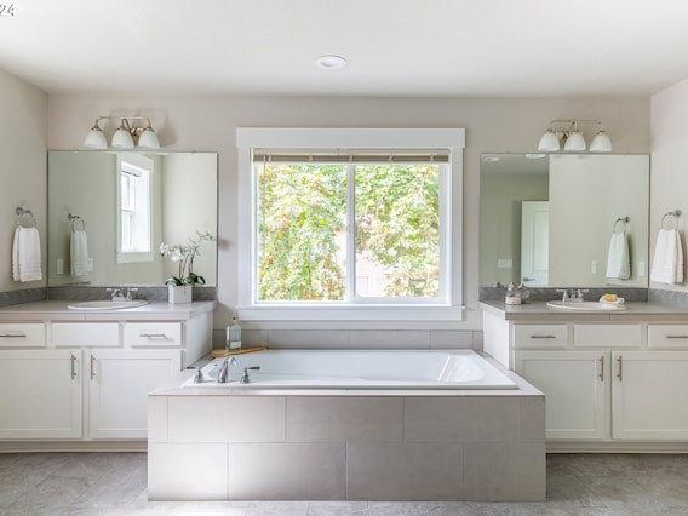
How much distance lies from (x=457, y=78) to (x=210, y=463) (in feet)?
8.58

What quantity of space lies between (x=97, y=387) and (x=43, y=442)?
1.67 ft

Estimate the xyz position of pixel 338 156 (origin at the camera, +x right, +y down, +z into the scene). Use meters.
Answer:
(-0.04, -0.71, 3.47)

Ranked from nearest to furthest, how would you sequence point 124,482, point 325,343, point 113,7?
point 113,7, point 124,482, point 325,343

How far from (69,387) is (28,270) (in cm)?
80

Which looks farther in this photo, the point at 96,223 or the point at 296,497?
the point at 96,223

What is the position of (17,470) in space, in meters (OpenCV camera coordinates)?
(-1.84, 1.20, 2.79)

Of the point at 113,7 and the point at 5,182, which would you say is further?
the point at 5,182

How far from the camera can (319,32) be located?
2.45 m

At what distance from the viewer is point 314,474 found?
94.8 inches

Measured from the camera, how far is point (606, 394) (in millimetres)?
2935

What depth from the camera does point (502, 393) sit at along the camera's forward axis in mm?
2439

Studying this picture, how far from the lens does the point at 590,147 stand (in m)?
3.38

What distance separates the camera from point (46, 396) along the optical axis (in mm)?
2968

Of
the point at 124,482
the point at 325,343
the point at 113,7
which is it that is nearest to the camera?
the point at 113,7

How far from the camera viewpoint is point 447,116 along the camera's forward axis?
3435mm

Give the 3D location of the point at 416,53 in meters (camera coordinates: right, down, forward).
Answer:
(0.40, -1.13, 2.70)

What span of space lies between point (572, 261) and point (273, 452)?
2.43 meters

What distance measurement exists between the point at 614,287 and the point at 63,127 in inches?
159

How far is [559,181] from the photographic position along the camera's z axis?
11.4 feet

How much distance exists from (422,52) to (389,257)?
1416 millimetres

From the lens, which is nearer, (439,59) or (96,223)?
(439,59)

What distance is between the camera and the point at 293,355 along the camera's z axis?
326 centimetres
